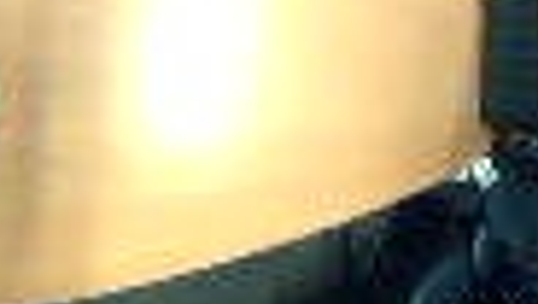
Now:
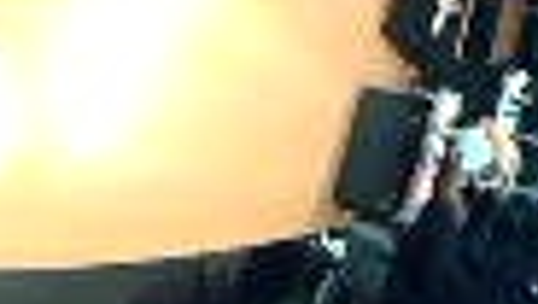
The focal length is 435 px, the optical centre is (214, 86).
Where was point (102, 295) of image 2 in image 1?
[244, 289]
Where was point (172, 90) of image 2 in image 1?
[238, 8]
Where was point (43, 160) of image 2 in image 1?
[69, 141]
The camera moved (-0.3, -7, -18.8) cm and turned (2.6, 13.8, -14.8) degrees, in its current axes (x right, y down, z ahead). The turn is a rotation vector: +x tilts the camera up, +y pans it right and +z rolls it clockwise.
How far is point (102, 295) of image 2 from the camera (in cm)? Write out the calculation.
Match in image 1: (244, 289)
Lens distortion: too large to triangulate
Estimated depth: about 163.3 cm
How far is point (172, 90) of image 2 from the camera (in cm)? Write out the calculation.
Match in image 1: (238, 8)
Lens distortion: small
With the camera's turn undone = (238, 8) rotated by (-2.6, -13.8, 14.8) degrees = (151, 23)
Parallax in y = 23 - 90 = -67 px
Pixels from centre = 23 - 86 = -63 px
Depth = (focal length * move down - pixels from centre * move ahead) / parallax = (435 * (-7) - (-63) * (-18.8)) / (-67) = (-3045 - 1184.4) / (-67) = -4229.4 / (-67) = 63.1 cm
